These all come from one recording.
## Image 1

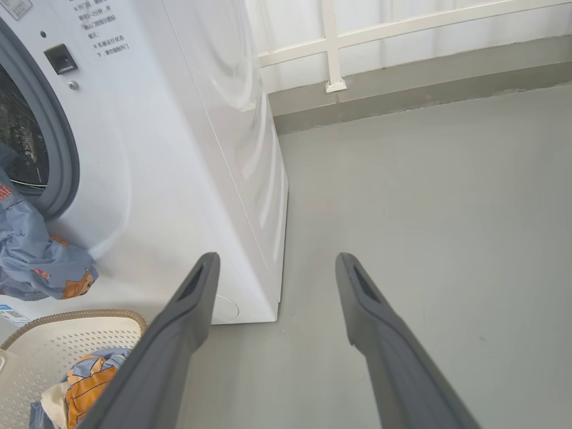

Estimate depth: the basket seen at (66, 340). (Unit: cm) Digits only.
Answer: 47.6
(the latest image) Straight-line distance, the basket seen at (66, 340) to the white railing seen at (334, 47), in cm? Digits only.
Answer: 101.0
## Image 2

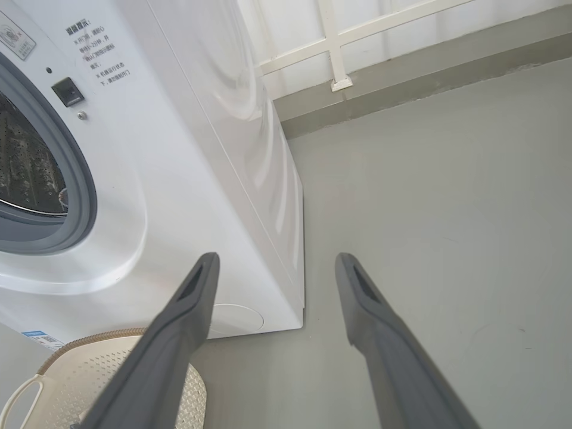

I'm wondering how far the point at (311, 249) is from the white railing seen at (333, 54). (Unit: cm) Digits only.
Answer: 65.6
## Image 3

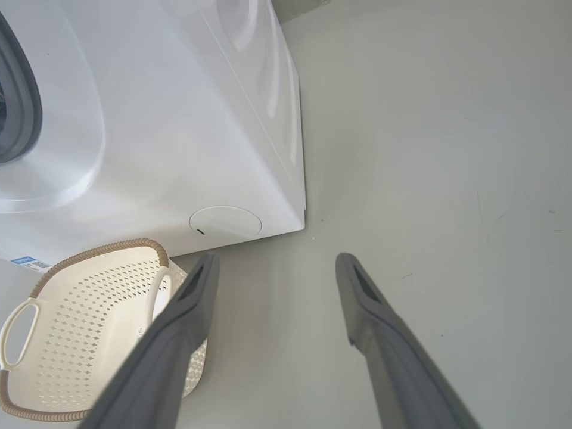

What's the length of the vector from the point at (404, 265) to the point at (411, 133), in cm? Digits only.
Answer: 22.9
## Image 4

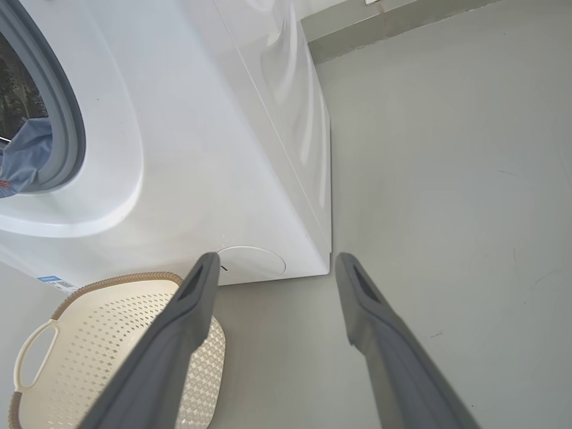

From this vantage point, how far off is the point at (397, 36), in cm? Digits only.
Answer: 78.3
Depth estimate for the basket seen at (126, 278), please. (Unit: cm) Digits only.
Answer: 42.8
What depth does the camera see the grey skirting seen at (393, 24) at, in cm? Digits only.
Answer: 76.4
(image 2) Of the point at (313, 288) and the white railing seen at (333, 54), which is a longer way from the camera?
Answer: white railing seen at (333, 54)
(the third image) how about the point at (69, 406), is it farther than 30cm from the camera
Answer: yes
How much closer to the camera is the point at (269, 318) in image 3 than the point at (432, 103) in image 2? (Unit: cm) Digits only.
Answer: 44.1
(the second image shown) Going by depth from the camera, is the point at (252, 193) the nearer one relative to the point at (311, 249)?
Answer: yes
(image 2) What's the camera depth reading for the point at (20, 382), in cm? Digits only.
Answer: 60.3
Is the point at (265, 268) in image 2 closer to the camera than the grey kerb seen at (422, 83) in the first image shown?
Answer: yes
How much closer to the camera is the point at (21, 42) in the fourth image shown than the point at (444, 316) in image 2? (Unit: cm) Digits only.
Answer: 24.4
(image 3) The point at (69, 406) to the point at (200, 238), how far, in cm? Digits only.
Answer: 30.7
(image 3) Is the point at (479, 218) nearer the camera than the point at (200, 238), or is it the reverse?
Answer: point at (479, 218)
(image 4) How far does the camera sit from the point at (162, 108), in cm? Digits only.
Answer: 23.5
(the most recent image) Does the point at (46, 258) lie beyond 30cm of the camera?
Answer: yes
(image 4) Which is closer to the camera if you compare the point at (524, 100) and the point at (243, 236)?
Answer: point at (243, 236)
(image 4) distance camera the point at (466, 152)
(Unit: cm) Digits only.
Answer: 49.8
